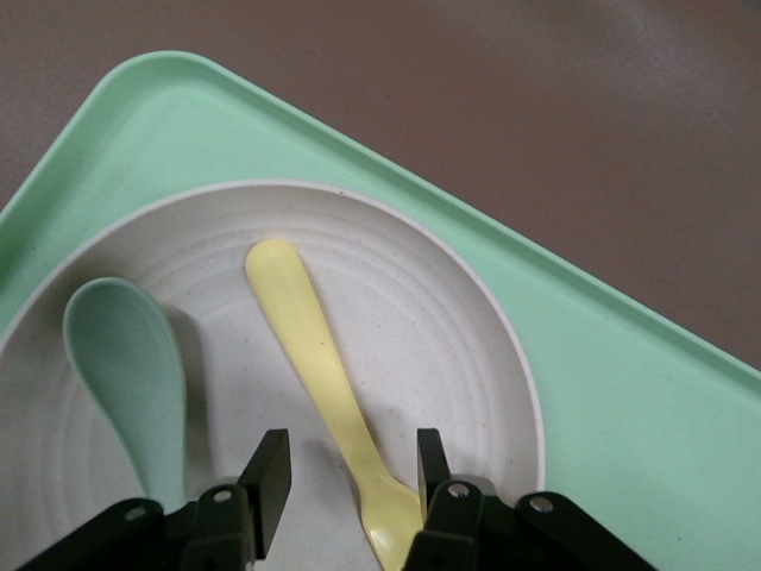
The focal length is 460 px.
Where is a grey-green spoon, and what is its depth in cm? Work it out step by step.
Pixel: (123, 351)
Endpoints: (86, 283), (184, 456)
Apparent span = sqrt((184 - 86)**2 + (456 - 283)**2) = 199 px
Actual span ~ 7.0 cm
Distance = focal length * actual span / apparent span = 460 * 7.0 / 199 = 16.2 cm
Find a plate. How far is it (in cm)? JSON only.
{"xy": [429, 345], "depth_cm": 19.3}
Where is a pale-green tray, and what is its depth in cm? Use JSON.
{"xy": [651, 411], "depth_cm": 20.0}
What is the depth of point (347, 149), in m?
0.196
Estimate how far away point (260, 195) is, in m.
0.175
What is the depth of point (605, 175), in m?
0.219
